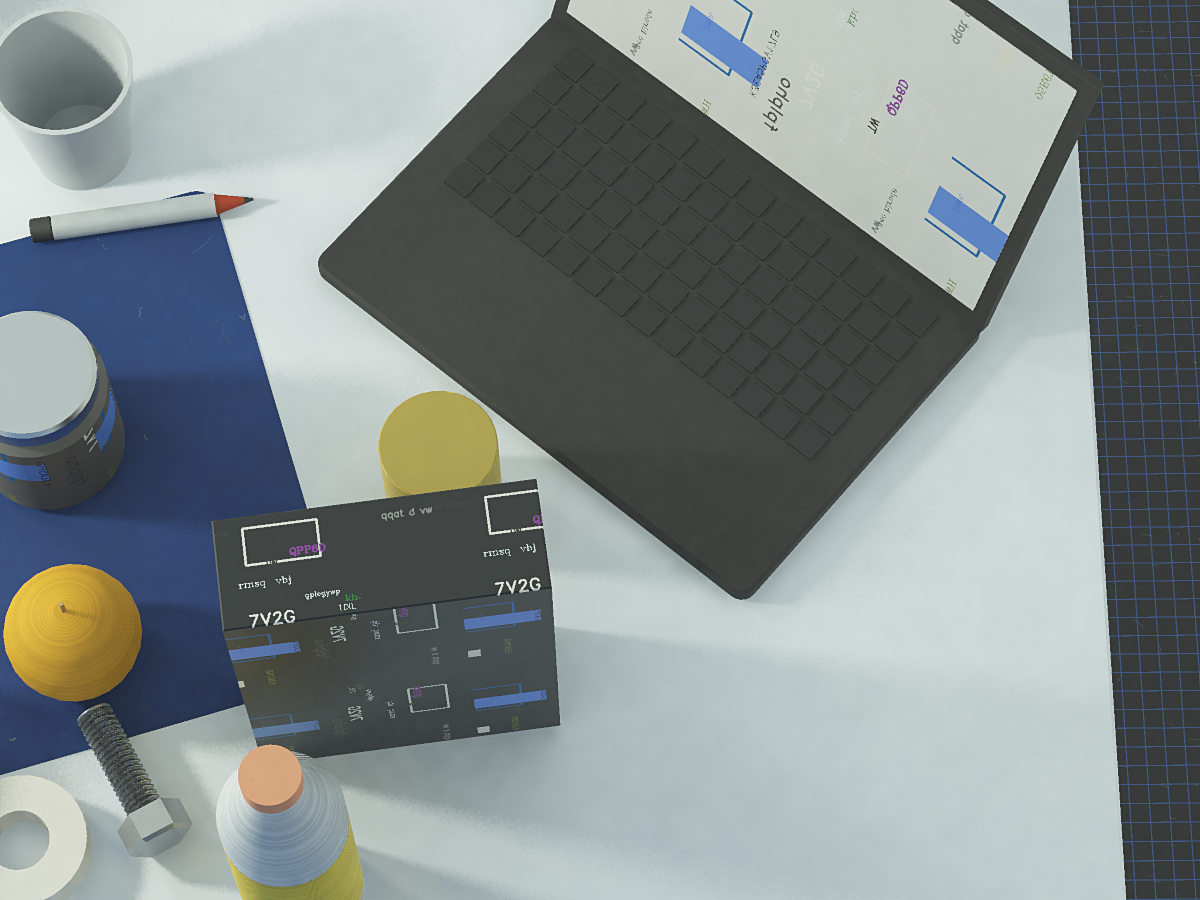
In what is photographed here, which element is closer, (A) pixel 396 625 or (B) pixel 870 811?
(A) pixel 396 625

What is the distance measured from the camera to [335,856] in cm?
179.4

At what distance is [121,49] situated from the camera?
6.613 feet

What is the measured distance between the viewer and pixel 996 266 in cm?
198.9

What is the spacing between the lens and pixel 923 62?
6.381 ft

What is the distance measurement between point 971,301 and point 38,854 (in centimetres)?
58.2

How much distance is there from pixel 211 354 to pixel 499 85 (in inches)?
8.88

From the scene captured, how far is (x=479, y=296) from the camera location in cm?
203.3

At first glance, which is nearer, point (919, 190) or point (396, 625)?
point (396, 625)

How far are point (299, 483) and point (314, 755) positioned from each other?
0.516 feet

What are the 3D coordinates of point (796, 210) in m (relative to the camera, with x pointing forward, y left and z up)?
(2.052, -0.109, 0.133)

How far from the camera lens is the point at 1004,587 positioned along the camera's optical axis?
1.976 meters

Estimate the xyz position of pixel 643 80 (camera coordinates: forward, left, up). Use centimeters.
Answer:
(208.3, -2.5, 20.9)

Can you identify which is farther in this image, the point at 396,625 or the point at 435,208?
the point at 435,208

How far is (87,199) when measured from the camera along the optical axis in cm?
207.2

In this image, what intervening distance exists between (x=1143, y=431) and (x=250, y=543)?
1.062 meters

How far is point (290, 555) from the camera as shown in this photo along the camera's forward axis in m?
1.766
